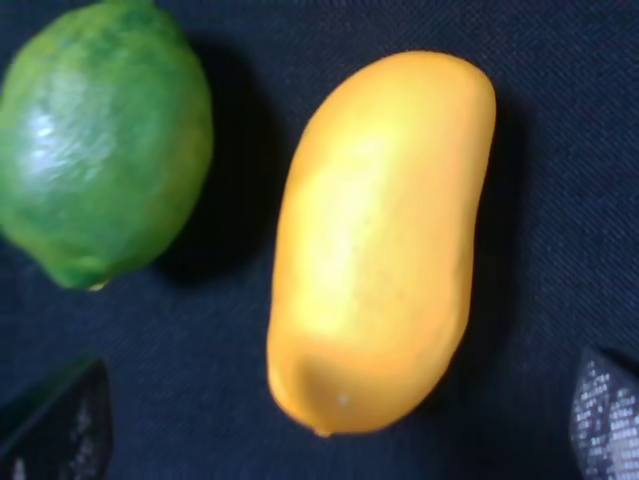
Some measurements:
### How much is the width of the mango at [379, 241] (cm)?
5.8 centimeters wide.

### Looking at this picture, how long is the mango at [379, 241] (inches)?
4.4 inches or so.

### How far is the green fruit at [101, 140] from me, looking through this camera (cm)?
Estimated at 17.2 centimeters.

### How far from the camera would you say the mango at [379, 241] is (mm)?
Roughly 165 millimeters.

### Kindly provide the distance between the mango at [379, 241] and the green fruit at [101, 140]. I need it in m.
Just about 0.083 meters.

